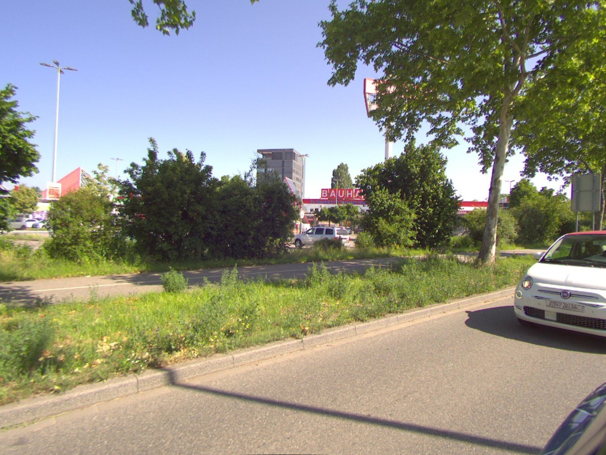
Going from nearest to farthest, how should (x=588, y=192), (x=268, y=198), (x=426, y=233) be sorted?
(x=268, y=198)
(x=588, y=192)
(x=426, y=233)

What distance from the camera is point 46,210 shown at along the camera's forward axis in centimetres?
1084

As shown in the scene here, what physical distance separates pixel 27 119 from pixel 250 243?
25.8ft

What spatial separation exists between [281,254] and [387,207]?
8376 mm

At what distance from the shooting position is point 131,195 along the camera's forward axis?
12.4m

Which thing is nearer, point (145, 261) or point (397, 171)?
point (145, 261)

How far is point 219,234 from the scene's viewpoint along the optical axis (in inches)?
575

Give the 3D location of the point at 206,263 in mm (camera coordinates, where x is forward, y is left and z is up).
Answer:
(12664, 3285, -1183)

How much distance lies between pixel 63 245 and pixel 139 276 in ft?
10.5

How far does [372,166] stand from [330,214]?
3013cm

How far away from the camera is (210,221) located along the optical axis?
43.8 ft

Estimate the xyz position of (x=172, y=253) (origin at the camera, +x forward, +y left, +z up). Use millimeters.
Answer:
(12725, 4485, -866)

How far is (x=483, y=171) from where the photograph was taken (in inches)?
636

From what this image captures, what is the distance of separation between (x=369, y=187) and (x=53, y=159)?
22.7 meters

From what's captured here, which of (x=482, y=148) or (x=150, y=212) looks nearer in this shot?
(x=150, y=212)

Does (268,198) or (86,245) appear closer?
(86,245)

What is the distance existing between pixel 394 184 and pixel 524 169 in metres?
8.31

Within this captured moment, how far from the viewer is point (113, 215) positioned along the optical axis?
12.0 m

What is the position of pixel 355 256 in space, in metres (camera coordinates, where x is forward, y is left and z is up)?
(17.43, -2.40, -1.28)

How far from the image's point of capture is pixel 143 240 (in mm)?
12926

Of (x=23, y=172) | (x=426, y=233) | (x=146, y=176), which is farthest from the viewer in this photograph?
(x=426, y=233)

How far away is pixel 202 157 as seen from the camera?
14341 mm

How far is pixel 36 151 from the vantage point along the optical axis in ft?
34.9
